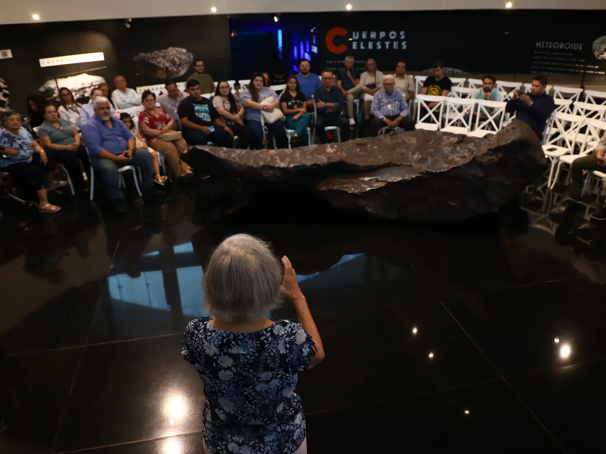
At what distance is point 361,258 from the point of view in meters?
3.65

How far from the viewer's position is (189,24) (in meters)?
7.06

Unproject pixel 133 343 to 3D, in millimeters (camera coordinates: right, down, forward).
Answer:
(-988, 680, 2768)

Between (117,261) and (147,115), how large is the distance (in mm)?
2294

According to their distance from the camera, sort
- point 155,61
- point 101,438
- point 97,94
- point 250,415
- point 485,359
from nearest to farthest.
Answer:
point 250,415, point 101,438, point 485,359, point 97,94, point 155,61

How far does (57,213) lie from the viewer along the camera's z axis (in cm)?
463

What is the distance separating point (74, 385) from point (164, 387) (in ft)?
1.59

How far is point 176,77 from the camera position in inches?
285

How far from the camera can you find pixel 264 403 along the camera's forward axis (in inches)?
50.4

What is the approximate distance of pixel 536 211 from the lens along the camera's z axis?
174 inches

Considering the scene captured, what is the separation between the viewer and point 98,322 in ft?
9.73

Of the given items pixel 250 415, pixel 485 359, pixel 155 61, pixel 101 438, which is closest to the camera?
pixel 250 415

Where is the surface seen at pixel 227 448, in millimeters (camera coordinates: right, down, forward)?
(-211, 615, 1325)

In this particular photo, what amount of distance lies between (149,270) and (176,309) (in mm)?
618

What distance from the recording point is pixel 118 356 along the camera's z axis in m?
2.67

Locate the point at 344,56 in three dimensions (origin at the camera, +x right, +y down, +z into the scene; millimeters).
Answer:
(663, -2761, 7729)

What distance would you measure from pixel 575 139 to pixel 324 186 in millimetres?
2739

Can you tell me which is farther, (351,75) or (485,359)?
(351,75)

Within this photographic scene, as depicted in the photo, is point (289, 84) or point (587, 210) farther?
point (289, 84)

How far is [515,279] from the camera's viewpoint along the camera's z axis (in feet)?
10.9

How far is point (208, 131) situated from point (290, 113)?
1229 millimetres

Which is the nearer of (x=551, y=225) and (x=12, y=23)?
(x=551, y=225)

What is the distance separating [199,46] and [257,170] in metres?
3.98
